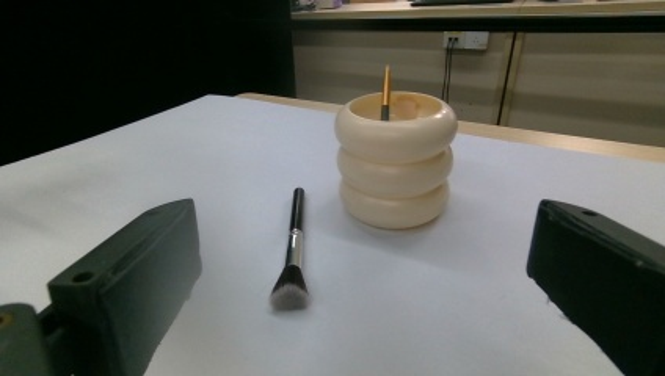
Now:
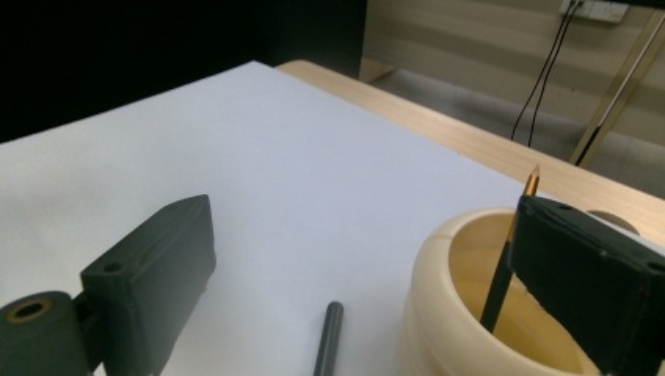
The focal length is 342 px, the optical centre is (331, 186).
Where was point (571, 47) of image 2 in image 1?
[458, 72]
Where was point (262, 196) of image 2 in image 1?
[238, 159]
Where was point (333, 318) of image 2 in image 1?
[301, 195]
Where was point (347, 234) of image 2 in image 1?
[303, 166]
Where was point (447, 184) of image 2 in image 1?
hidden
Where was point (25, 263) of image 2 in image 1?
[66, 216]
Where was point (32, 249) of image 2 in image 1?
[67, 210]
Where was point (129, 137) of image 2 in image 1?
[120, 147]
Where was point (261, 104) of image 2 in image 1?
[222, 116]
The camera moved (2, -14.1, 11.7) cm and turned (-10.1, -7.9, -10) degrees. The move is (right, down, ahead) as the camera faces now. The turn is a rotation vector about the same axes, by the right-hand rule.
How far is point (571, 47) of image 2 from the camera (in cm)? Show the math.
Match in image 1: (458, 72)
Lens distortion: small
Without the rotation = (458, 72) rotated by (10.1, 7.9, 10) degrees = (554, 22)
Parallax in y = 22 − 47 = -25 px
Pixels from centre = 22 − 186 = -164 px
Depth = (focal length × move down − pixels from centre × move ahead) / parallax = (342 × (-14.1) − (-164) × 11.7) / (-25) = (-4822.2 − (-1918.8)) / (-25) = -2903.4 / (-25) = 116.1 cm
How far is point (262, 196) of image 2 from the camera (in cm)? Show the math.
Match in image 1: (238, 159)
Lens distortion: small
Without the rotation = (238, 159) rotated by (10.1, 7.9, 10) degrees = (296, 87)
Parallax in y = 87 − 196 = -109 px
Pixels from centre = 87 − 186 = -99 px
Depth = (focal length × move down − pixels from centre × move ahead) / parallax = (342 × (-14.1) − (-99) × 11.7) / (-109) = (-4822.2 − (-1158.3)) / (-109) = -3663.9 / (-109) = 33.6 cm
